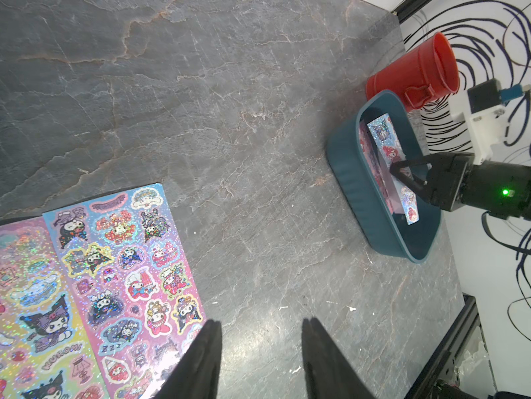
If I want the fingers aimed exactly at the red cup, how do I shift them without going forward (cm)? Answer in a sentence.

Correction is 26.1 cm right and 9.4 cm up.

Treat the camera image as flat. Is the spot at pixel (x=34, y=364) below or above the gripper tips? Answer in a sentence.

In the camera image, the spot at pixel (x=34, y=364) is below the gripper tips.

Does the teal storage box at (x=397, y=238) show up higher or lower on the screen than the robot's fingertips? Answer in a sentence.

In the image, the teal storage box at (x=397, y=238) appears higher than the robot's fingertips.

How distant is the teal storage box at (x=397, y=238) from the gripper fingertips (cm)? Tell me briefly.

30.4 cm, roughly.

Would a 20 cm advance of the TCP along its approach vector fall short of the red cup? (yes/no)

Yes.

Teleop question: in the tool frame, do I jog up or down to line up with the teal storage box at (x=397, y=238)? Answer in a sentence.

Move down.

